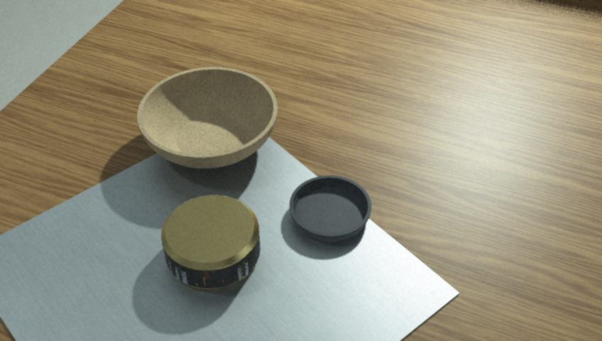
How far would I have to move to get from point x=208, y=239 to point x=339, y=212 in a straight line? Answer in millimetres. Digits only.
134
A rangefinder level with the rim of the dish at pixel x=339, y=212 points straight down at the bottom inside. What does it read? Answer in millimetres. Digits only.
10
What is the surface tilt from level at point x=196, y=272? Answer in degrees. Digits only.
89
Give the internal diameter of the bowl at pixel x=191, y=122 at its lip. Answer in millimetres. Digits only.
132
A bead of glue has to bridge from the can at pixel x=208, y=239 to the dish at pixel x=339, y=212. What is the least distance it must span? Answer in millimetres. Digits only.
35
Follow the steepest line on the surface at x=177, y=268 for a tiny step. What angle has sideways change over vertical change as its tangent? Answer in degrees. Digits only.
0
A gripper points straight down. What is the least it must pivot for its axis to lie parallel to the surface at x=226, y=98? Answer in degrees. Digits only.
50
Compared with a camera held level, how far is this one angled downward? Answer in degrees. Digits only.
45
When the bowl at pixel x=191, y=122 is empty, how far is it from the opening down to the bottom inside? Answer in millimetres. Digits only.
39
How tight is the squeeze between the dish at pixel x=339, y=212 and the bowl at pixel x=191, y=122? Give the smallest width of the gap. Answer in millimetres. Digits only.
55
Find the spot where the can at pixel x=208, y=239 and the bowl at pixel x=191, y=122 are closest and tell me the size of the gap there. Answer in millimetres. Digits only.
39
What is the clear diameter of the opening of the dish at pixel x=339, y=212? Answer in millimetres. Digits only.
70
